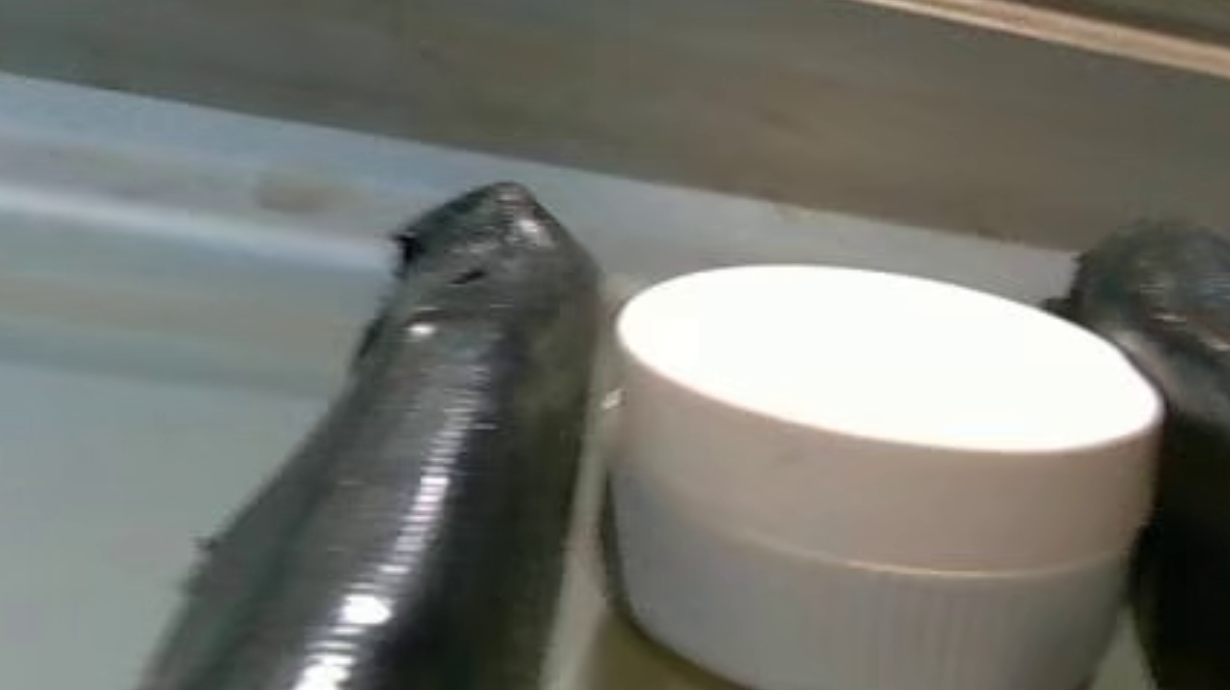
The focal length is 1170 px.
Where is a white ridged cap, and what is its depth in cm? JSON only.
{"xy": [883, 474], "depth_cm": 6.6}
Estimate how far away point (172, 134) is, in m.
0.138
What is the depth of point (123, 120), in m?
0.137
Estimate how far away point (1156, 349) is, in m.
0.077
